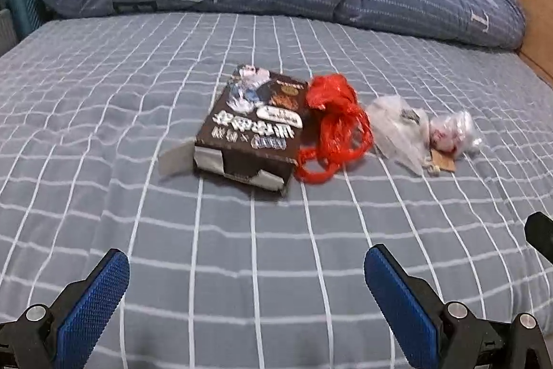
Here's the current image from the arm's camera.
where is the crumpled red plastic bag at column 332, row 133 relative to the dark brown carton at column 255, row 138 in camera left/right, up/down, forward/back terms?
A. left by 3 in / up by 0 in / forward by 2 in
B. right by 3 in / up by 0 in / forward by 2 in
B.
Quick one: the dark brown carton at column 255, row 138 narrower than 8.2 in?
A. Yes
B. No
A.
